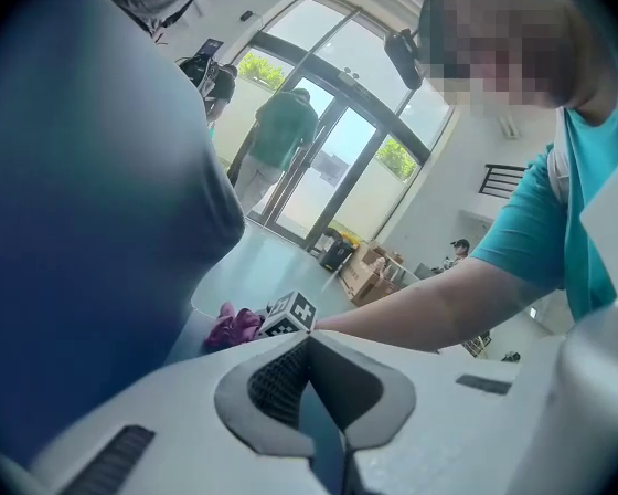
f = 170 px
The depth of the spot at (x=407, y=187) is 2598 millimetres.
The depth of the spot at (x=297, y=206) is 2557 millimetres.
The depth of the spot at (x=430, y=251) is 2781 millimetres.
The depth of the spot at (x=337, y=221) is 2716 millimetres.
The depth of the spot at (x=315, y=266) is 2411 millimetres.
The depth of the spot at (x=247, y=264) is 1501 millimetres.
